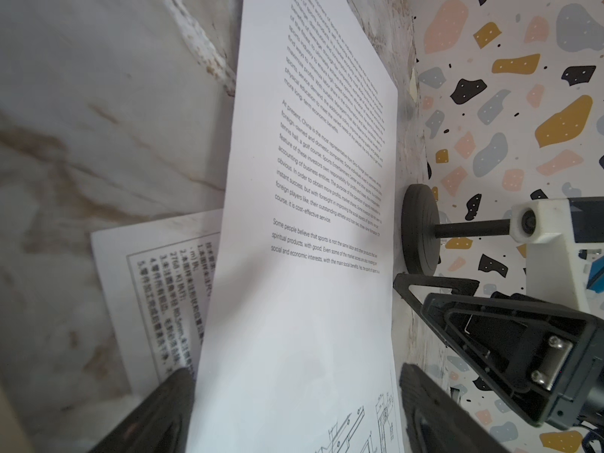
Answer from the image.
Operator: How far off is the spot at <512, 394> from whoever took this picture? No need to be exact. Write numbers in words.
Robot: one hundred forty-four millimetres
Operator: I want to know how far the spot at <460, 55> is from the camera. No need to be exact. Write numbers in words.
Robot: three hundred seventy-two millimetres
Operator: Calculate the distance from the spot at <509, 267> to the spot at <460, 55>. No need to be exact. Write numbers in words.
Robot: three hundred ten millimetres
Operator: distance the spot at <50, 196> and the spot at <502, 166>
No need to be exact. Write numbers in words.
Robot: four hundred eighty-six millimetres
